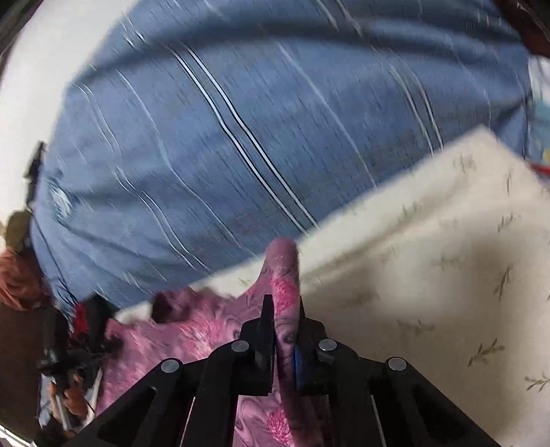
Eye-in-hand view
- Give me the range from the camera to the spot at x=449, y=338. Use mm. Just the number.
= 90
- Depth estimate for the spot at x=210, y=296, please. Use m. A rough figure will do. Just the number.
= 0.24
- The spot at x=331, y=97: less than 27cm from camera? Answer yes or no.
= Yes.
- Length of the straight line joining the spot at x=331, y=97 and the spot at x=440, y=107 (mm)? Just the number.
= 104
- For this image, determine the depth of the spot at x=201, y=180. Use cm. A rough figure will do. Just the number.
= 22
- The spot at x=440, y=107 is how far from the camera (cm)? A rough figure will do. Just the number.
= 15
